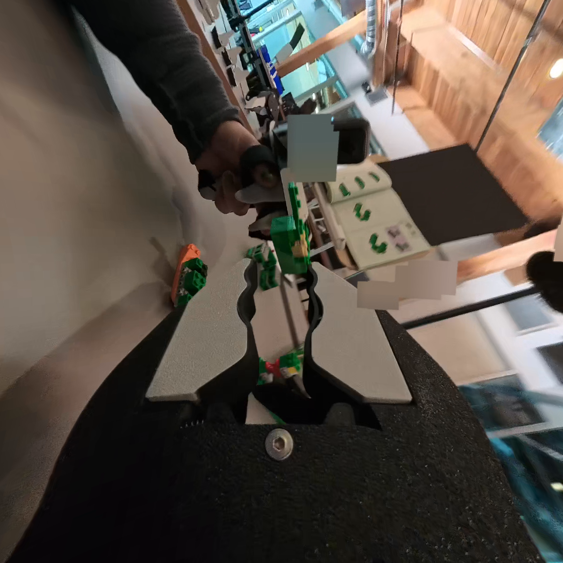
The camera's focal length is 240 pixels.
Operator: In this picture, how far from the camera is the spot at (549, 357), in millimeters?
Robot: Maybe 2771 mm.
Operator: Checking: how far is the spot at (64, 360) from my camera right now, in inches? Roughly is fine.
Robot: Its depth is about 4 in.
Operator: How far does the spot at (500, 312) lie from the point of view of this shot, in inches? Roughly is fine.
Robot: That's 124 in.
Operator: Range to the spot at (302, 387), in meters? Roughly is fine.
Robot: The camera is 0.28 m from the spot at (302, 387).
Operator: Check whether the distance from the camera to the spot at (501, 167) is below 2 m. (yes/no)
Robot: no
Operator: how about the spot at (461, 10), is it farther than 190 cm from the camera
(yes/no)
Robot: yes
